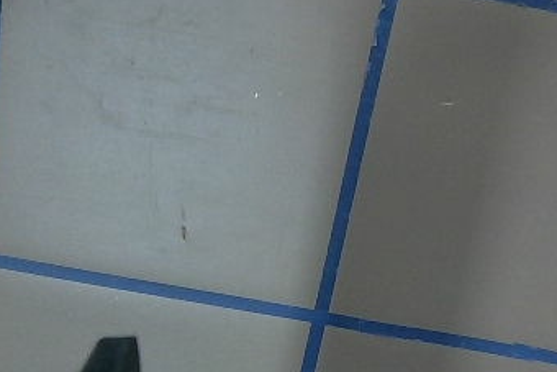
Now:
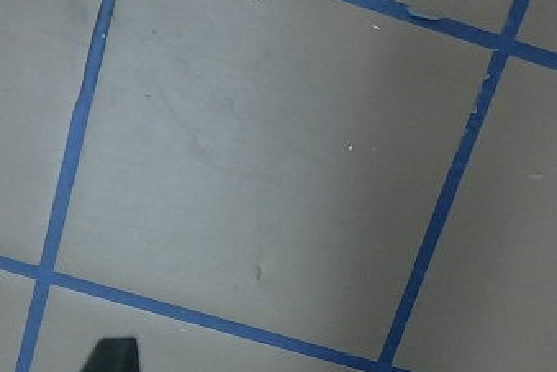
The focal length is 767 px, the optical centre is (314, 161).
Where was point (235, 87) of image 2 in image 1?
[133, 47]
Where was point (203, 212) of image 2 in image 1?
[121, 176]
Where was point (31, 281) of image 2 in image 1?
out of view
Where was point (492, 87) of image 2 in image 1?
[389, 18]
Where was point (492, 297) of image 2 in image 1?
[421, 232]
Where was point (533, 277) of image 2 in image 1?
[460, 208]
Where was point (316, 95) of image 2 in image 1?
[215, 46]
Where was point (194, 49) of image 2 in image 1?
[87, 14]
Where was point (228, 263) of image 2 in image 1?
[153, 225]
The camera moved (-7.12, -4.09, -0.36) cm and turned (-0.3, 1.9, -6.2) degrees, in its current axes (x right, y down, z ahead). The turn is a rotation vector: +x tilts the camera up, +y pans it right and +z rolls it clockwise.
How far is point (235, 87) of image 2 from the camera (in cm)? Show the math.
Same point in image 1: (133, 47)
Lens distortion: small
With the camera's turn undone = (133, 47) rotated by (0.3, -1.9, 6.2) degrees = (120, 22)
Parallax in x = 120 - 235 = -115 px
Pixels from centre = 120 - 314 = -194 px
Depth = (focal length * move right - pixels from centre * move ahead) / parallax = (767 * (-7.12) - (-194) * (-0.36)) / (-115) = (-5461.04 - 69.84) / (-115) = -5530.88 / (-115) = 48.1 cm
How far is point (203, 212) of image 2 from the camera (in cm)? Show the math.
Same point in image 1: (121, 176)
Lens distortion: small
With the camera's turn undone = (121, 176) rotated by (0.3, -1.9, 6.2) degrees = (93, 150)
Parallax in x = 93 - 203 = -110 px
Pixels from centre = 93 - 314 = -221 px
Depth = (focal length * move right - pixels from centre * move ahead) / parallax = (767 * (-7.12) - (-221) * (-0.36)) / (-110) = (-5461.04 - 79.56) / (-110) = -5540.6 / (-110) = 50.4 cm
